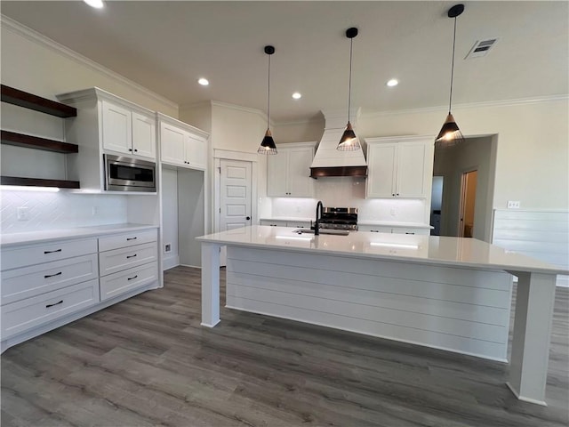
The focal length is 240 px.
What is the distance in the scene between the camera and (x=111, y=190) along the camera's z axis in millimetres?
2748

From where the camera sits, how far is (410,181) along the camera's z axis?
4215mm

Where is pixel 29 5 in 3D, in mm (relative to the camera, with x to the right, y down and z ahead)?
(-2275, -1854, 2105)

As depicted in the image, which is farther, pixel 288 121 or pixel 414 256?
pixel 288 121

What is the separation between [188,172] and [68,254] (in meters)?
2.33

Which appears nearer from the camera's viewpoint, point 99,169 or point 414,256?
point 414,256

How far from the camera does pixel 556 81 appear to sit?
3.24m

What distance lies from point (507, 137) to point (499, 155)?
0.31 meters

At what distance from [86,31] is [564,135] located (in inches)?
259

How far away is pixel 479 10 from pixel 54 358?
15.2 feet

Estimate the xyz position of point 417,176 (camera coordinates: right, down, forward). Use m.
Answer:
(2.36, -0.65, 4.18)

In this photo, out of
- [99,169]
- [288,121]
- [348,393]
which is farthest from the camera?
[288,121]

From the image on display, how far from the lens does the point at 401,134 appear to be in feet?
14.6

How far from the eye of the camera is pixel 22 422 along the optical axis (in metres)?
1.39

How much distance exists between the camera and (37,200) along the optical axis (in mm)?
2547

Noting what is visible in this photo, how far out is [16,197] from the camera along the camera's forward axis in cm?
239

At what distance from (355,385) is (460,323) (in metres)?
1.11

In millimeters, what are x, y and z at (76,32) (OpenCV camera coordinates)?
(-2148, -1872, 2439)

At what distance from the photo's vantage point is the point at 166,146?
11.3 feet

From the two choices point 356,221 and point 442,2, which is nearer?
point 442,2

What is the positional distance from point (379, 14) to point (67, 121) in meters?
3.55

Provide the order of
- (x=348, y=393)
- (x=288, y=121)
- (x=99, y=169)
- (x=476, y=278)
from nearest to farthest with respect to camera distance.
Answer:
1. (x=348, y=393)
2. (x=476, y=278)
3. (x=99, y=169)
4. (x=288, y=121)

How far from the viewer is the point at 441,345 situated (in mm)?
2111
